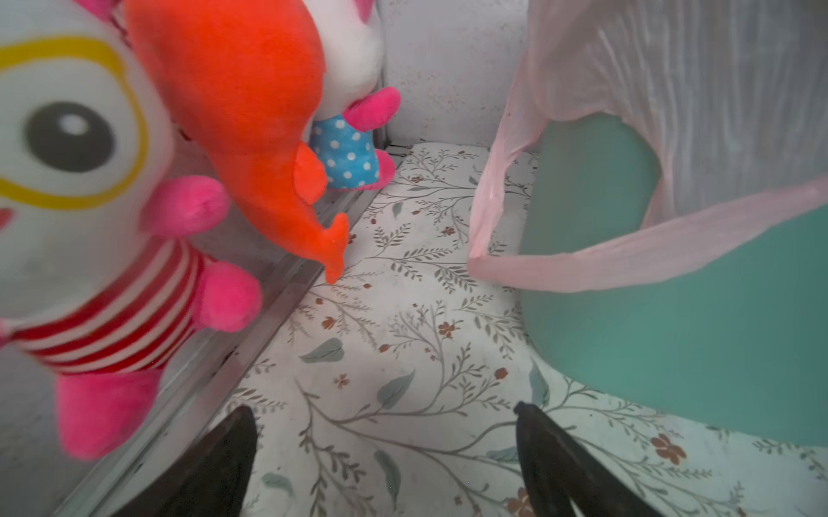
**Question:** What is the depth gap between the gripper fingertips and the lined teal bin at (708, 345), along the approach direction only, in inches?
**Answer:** 1.5

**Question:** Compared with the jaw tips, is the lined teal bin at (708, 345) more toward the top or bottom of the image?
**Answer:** top

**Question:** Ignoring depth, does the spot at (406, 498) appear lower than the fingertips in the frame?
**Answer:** yes

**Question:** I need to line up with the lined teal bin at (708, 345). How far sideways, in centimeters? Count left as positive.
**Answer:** -14.5

